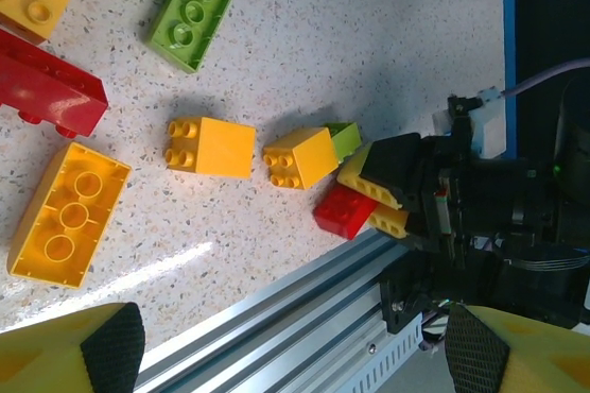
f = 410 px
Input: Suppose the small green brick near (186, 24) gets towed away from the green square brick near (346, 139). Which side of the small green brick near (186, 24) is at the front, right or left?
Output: left
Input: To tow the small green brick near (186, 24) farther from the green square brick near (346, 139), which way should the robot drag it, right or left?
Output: left
